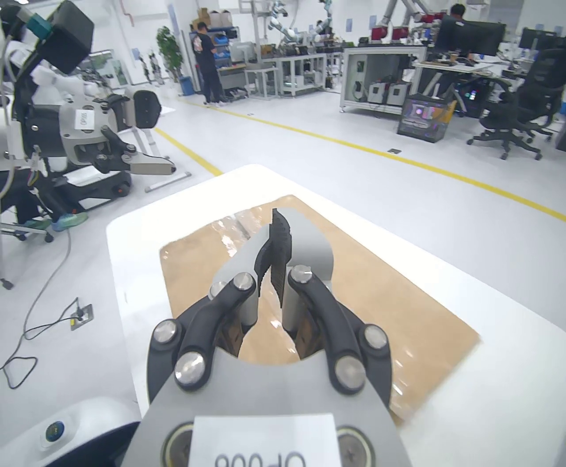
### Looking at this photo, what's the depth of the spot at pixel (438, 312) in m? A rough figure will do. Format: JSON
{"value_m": 0.2}

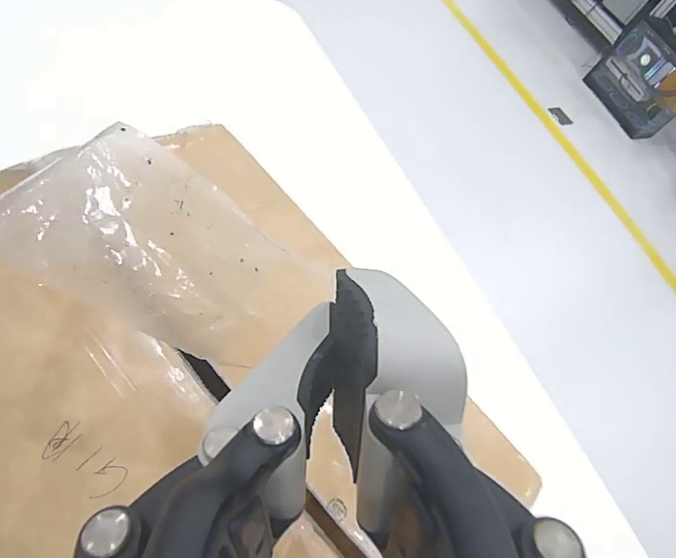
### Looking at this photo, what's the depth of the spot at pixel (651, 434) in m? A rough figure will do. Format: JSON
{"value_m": 1.4}

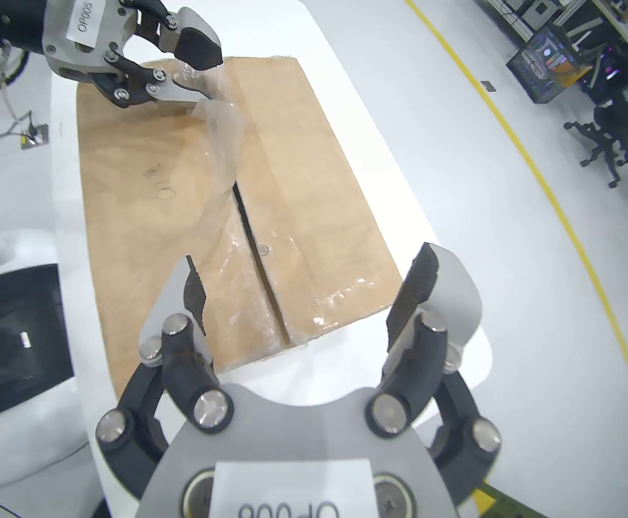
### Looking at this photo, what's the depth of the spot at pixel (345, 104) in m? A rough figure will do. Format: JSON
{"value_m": 0.5}

